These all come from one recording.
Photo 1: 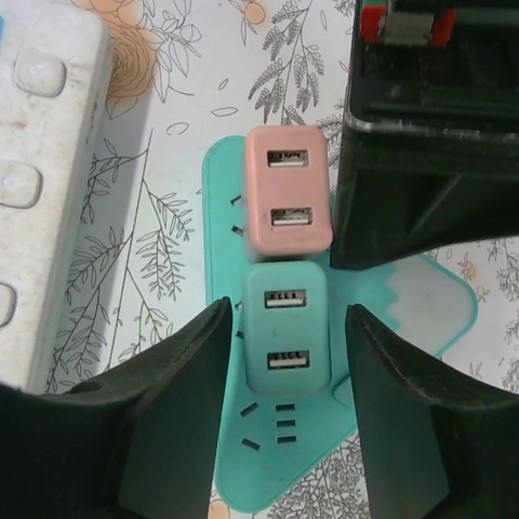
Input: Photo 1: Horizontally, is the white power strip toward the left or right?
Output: left
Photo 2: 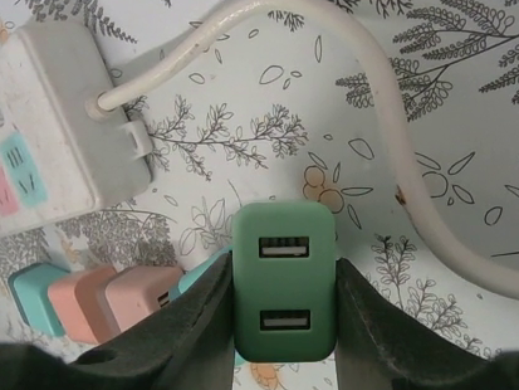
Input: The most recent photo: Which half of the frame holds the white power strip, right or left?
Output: left
